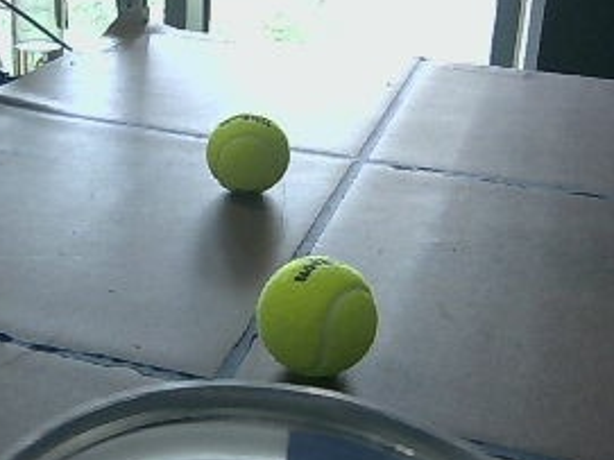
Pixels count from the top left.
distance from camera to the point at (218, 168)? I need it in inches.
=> About 33.0 inches.
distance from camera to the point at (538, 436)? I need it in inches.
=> About 22.7 inches.
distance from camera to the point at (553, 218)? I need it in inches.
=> About 33.8 inches.
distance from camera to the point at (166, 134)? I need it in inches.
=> About 38.9 inches.
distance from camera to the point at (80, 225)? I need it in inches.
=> About 30.7 inches.
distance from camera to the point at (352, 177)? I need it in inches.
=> About 35.9 inches.
